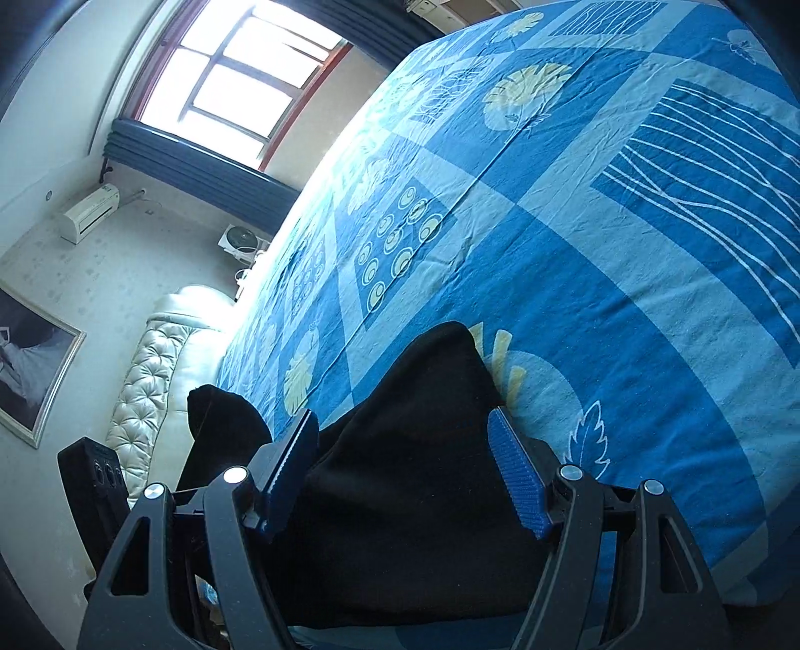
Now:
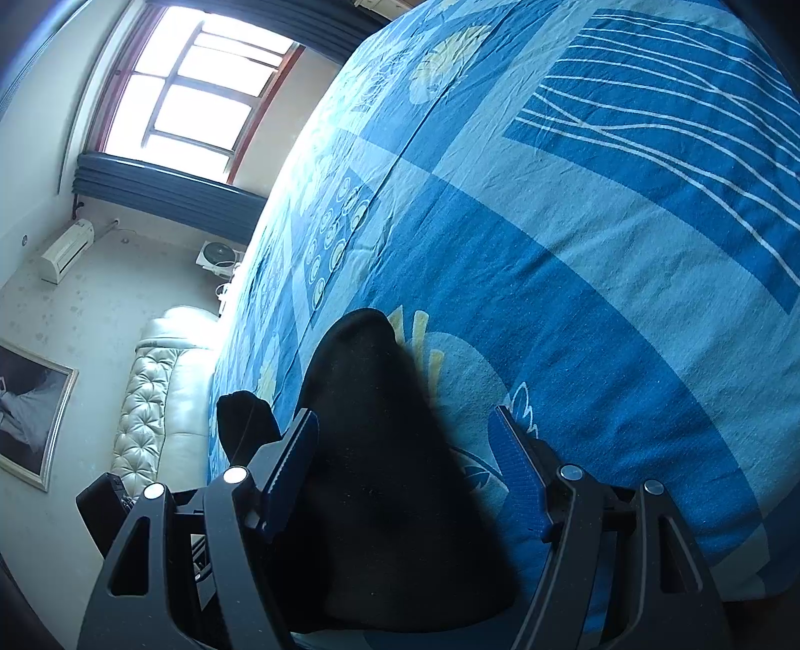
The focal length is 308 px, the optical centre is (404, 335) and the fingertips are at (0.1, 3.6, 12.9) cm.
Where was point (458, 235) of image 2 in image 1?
[546, 268]
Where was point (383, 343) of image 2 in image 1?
[472, 355]
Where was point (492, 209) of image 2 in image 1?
[580, 252]
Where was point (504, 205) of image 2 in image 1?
[591, 251]
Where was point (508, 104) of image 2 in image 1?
[595, 156]
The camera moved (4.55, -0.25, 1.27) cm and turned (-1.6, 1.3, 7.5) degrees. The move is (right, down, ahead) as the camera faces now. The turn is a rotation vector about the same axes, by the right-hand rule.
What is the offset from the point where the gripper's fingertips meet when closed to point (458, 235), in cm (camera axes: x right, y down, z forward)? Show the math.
Match in image 1: (546, 268)
Lens distortion: too large to triangulate
Depth ≈ 15.2 cm
Right of the camera ≈ 2.8 cm
Down from the camera ≈ -5.2 cm
From the fingertips = (right, down, depth) - fingertips = (2.8, -5.2, 15.2) - (0.1, 3.6, 12.9) = (2.7, -8.8, 2.3) cm
If I closed now, would that point be between the fingertips? no
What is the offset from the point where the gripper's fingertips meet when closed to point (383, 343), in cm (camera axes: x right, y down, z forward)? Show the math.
Match in image 1: (472, 355)
Lens distortion: small
Corrected for the turn = (472, 355) rotated by (1.6, -1.3, -7.5) degrees = (466, 338)
Shift in x = 466 - 383 = 83 px
Pixels from centre = 466 - 404 = 62 px
Depth = (focal length × move right - pixels from centre × move ahead) / shift = (308 × 4.55 - 62 × 1.27) / 83 = (1401.4 - 78.74) / 83 = 1322.66 / 83 = 15.9 cm
Right of the camera = (x - centre x) × depth / focal length = (383 - 404) × 15.9 / 308 = -1.1 cm
Down from the camera = (y - centre y) × depth / focal length = (343 - 335) × 15.9 / 308 = 0.4 cm
From the fingertips = (right, down, depth) - fingertips = (-1.1, 0.4, 15.9) - (0.1, 3.6, 12.9) = (-1.2, -3.2, 3.0) cm
If I closed now, would that point be between the fingertips? no
